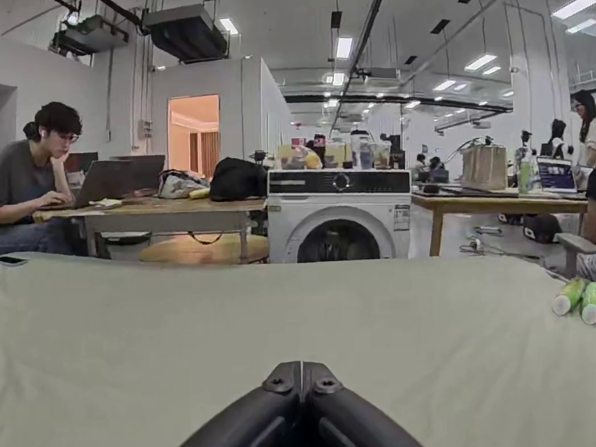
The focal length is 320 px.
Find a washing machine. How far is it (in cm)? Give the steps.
Position in the image: (343, 214)
Edges: (268, 216), (409, 215)
Apparent span = √((409 - 268)² + (216 - 215)²) = 141 px
Physical span ≈ 57.7 cm
Distance from the camera = focal length · physical span / apparent span = 320 · 57.7 / 141 = 131.0 cm
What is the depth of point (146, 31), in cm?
477.5
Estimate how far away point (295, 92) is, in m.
7.669
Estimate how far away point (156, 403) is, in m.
0.338
